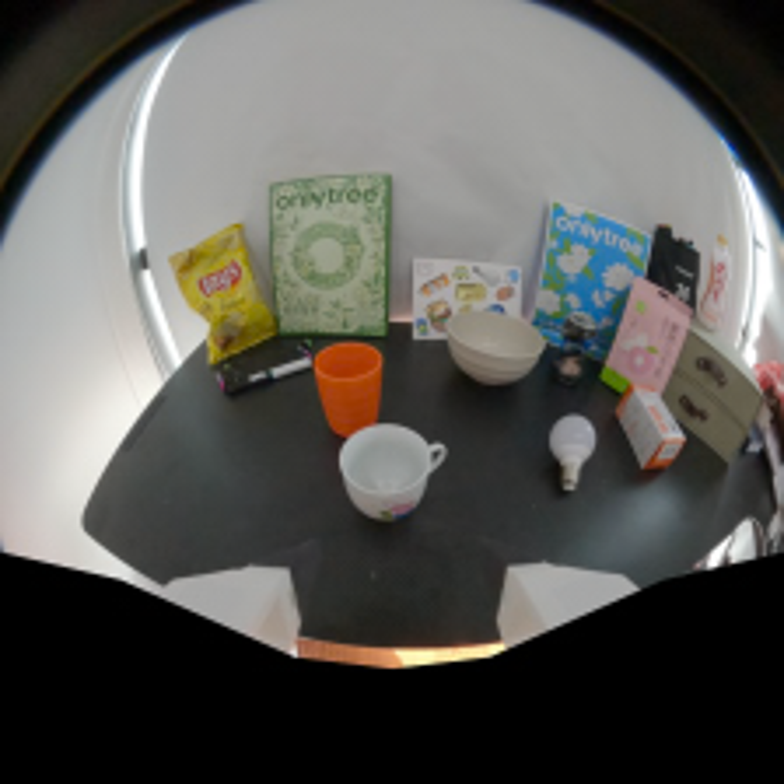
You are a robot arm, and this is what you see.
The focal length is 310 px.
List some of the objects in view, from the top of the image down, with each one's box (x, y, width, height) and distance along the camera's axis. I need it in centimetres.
1. green book: [270, 175, 122, 161], 45.1 cm
2. blue floral book: [532, 203, 119, 157], 41.5 cm
3. yellow chips bag: [168, 224, 108, 140], 43.7 cm
4. white food print card: [413, 259, 109, 81], 51.5 cm
5. white bowl: [448, 312, 98, 73], 49.2 cm
6. black marker package: [210, 336, 102, 60], 46.6 cm
7. orange plastic cup: [315, 343, 67, 95], 36.9 cm
8. white light bulb: [550, 413, 45, 77], 29.2 cm
9. white teacup: [340, 424, 108, 98], 29.7 cm

